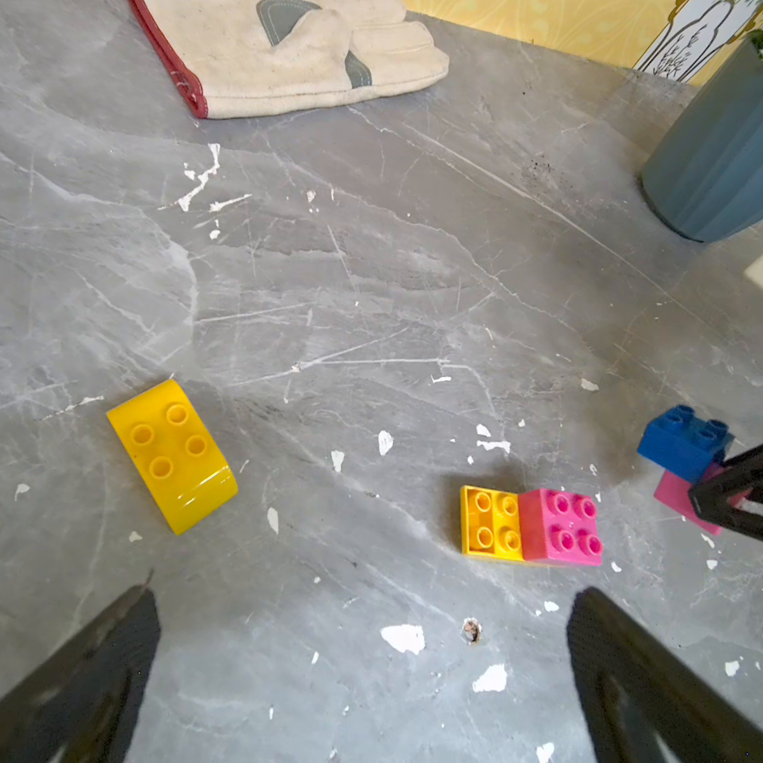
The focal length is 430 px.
Question: Length of the loose yellow oblong brick? In centimeters, please. Just the number.
Answer: 6.0

Question: what is distance of the loose yellow oblong brick to the camera
In centimeters, please. Just the number.
Answer: 18.7

